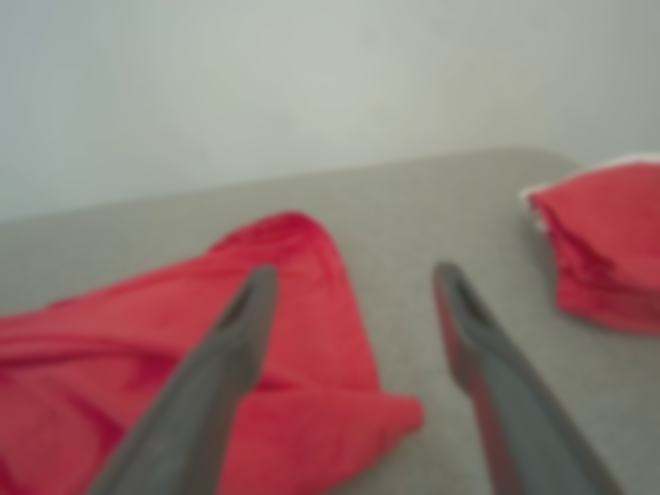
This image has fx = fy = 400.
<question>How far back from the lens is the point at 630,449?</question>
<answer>It's roughly 6.4in from the lens.</answer>
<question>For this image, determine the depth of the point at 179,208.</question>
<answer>16.9in from the camera.</answer>
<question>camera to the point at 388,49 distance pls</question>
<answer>22.5in from the camera.</answer>
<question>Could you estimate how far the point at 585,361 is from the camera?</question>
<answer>Depth: 7.9in.</answer>
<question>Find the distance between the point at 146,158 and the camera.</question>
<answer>I'd say 24.9in.</answer>
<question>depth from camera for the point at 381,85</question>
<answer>Estimated at 23.4in.</answer>
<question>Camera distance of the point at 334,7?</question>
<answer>I'd estimate 21.5in.</answer>
